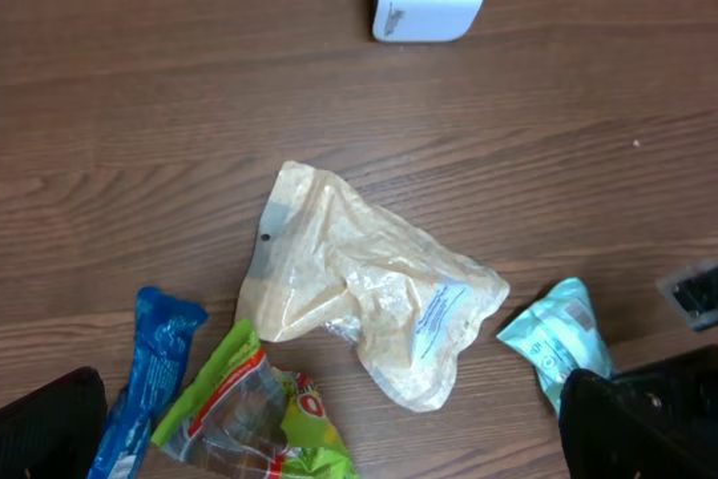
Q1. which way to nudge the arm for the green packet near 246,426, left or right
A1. Left

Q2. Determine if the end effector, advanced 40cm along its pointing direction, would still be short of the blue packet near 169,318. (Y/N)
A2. N

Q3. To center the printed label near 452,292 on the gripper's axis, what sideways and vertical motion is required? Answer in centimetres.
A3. Right: 10.2cm, down: 11.8cm

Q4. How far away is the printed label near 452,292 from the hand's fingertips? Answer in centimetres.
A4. 27.4cm

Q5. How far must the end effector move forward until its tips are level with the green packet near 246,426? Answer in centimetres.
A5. 15.0cm

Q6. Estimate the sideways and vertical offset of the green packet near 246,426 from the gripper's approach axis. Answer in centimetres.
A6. Left: 5.8cm, down: 18.6cm

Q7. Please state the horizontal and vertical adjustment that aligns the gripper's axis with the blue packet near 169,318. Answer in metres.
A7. Left: 0.124m, down: 0.132m

